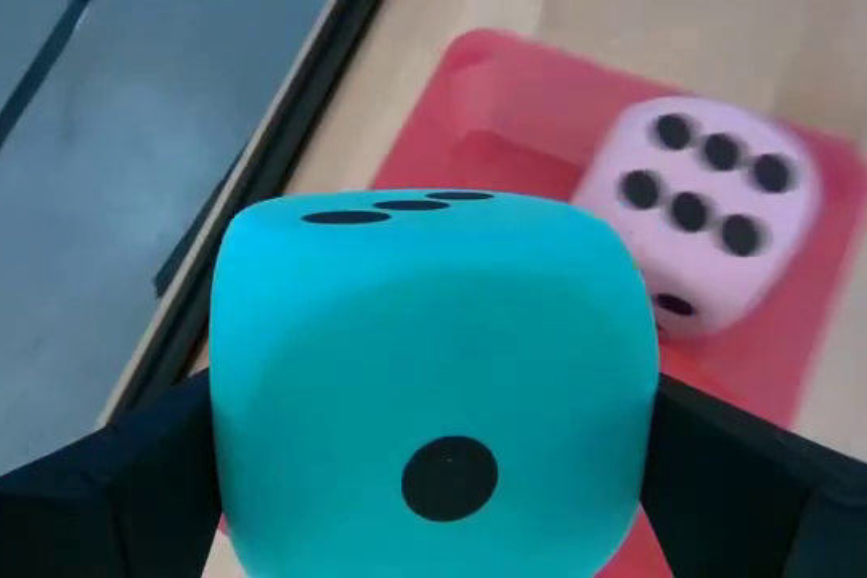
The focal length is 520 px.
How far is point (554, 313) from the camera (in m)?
0.077
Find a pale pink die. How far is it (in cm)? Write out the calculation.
Position in the image: (728, 195)
Edges: (639, 104), (768, 288)
Size in the image = √((768 − 639)² + (288 − 104)²) = 225 px
Actual size ≈ 9.4 cm
Depth = focal length × actual size ÷ size in the image = 520 × 9.4 ÷ 225 = 21.7 cm
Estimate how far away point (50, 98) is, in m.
1.398
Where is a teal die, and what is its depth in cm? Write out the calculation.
Position in the image: (435, 354)
Edges: (212, 383), (655, 383)
Size in the image = 655 − 212 = 443 px
Actual size ≈ 6.9 cm
Depth = focal length × actual size ÷ size in the image = 520 × 6.9 ÷ 443 = 8.1 cm
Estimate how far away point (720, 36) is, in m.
0.307
